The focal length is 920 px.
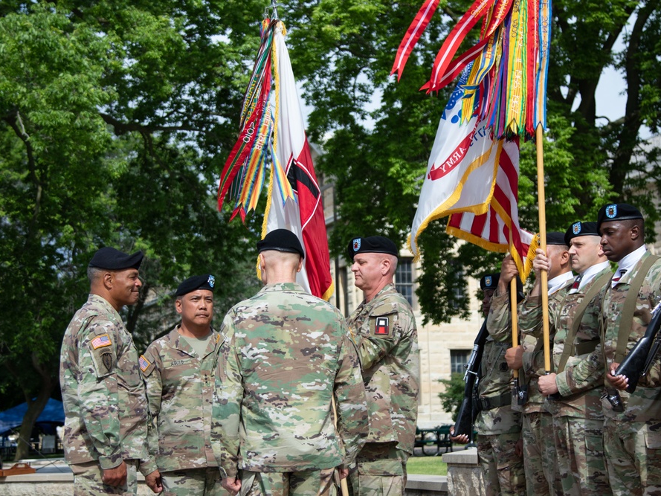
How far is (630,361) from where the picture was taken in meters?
5.68

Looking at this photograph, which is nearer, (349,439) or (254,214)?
(349,439)

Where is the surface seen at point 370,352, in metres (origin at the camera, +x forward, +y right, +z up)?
(6.44, 0.28, -0.73)

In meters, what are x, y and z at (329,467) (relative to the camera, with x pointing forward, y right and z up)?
(5.02, -0.01, -1.20)

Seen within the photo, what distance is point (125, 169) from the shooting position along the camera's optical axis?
22145 mm

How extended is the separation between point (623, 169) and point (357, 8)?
663 centimetres

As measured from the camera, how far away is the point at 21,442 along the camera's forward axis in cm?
3321

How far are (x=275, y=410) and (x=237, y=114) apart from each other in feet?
54.5

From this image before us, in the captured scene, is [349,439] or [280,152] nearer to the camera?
[349,439]

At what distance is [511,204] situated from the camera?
8.16 metres

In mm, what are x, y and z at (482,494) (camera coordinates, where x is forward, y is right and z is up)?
(8642, 1441, -2334)

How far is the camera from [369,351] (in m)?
6.44

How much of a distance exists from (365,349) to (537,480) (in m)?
2.02

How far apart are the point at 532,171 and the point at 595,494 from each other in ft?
37.9

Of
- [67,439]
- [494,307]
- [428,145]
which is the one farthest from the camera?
[428,145]

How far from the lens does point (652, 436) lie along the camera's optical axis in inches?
226

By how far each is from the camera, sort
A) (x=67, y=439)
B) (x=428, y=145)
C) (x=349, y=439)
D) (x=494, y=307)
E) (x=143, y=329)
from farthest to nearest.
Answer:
(x=143, y=329) > (x=428, y=145) > (x=494, y=307) > (x=67, y=439) > (x=349, y=439)

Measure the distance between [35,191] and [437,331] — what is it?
93.4 ft

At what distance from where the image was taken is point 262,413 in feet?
16.3

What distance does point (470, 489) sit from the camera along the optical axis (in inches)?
343

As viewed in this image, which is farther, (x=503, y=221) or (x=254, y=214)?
(x=254, y=214)

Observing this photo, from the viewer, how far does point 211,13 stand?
2086 centimetres

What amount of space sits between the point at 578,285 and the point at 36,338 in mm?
16074
